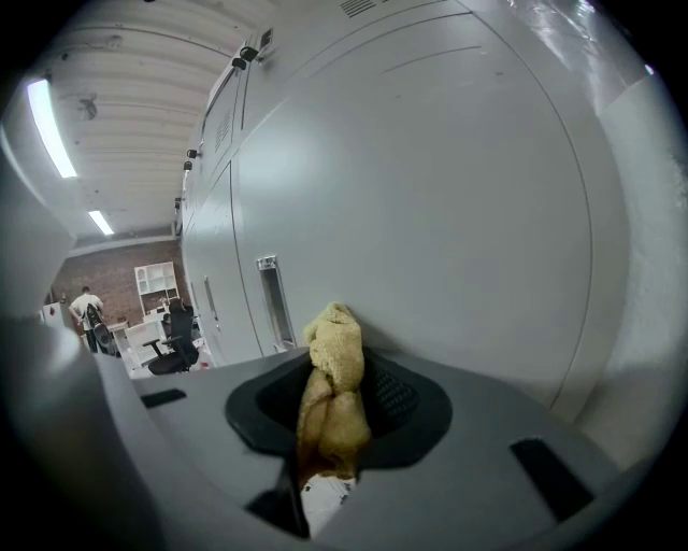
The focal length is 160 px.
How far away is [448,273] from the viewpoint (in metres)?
0.069

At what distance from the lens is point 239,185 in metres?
0.160

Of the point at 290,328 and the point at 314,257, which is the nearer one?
the point at 314,257

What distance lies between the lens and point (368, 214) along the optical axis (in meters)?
0.086

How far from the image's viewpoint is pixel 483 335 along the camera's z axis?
6.2 centimetres

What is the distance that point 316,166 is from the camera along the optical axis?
3.86 inches

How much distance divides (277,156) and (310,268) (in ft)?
0.334

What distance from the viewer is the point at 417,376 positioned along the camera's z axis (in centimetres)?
6.4

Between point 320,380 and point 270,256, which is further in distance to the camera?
point 270,256

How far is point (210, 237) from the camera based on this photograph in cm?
24.7

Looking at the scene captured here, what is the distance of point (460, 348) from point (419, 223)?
2.67 inches

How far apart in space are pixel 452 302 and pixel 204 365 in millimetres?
2468

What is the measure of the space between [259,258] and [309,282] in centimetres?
7.1

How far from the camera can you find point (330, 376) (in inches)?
3.38

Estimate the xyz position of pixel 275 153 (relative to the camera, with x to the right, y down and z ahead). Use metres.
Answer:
(-0.060, -0.103, 0.119)

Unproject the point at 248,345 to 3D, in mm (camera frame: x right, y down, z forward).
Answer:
(-146, 117, 216)

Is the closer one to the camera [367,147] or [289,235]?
[367,147]

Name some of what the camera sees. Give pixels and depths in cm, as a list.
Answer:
- yellow cloth (333, 399): 8.0 cm
- grey locker door (450, 216): 6.4 cm
